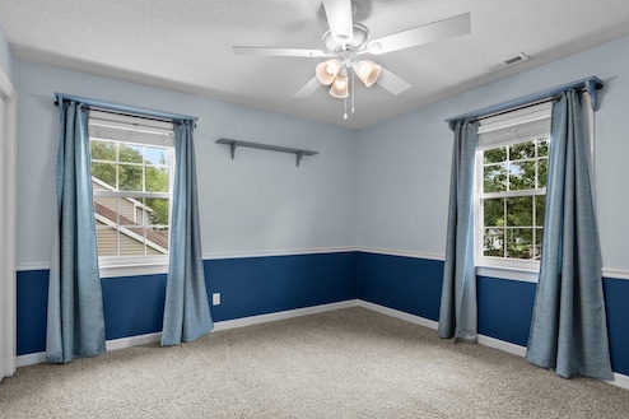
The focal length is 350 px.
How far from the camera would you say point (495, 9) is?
2.35m

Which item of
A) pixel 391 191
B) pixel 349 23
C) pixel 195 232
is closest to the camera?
pixel 349 23

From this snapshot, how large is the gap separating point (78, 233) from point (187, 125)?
1.42 m

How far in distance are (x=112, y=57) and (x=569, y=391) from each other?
13.9 feet

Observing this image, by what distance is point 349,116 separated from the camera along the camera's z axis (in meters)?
4.41

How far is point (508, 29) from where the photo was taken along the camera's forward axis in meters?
2.58

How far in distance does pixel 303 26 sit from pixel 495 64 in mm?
1707

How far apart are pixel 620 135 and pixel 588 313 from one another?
132 centimetres

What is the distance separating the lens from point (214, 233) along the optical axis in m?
3.76

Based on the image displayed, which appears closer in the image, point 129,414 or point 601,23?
point 129,414

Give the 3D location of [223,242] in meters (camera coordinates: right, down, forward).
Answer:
(-1.02, 0.38, 3.82)

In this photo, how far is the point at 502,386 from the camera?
8.30 feet

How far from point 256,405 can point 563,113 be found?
3134 millimetres

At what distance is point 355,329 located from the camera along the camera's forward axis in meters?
3.82

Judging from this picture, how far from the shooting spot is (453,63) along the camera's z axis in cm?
306

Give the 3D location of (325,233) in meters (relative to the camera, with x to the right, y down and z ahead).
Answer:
(0.13, 0.34, 4.68)

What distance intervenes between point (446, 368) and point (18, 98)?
13.5ft

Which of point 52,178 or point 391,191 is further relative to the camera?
point 391,191

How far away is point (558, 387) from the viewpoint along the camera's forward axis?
251 cm

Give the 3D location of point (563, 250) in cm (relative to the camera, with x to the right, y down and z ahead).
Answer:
(191, 33, 280)

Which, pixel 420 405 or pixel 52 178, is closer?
pixel 420 405

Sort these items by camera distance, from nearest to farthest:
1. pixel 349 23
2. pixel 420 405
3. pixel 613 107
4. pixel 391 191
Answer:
1. pixel 349 23
2. pixel 420 405
3. pixel 613 107
4. pixel 391 191

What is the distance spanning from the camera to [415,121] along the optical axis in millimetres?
4241
